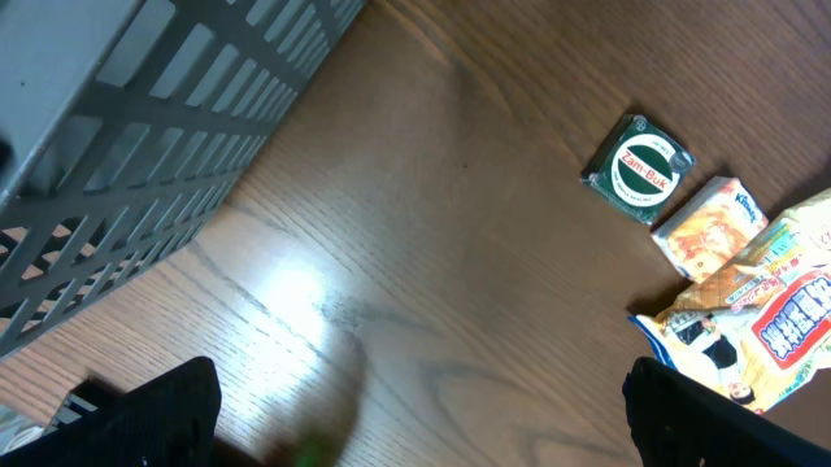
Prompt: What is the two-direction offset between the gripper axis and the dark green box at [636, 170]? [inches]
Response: 6.7 right; 1.1 down

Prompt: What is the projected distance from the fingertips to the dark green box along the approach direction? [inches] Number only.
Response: 9.7

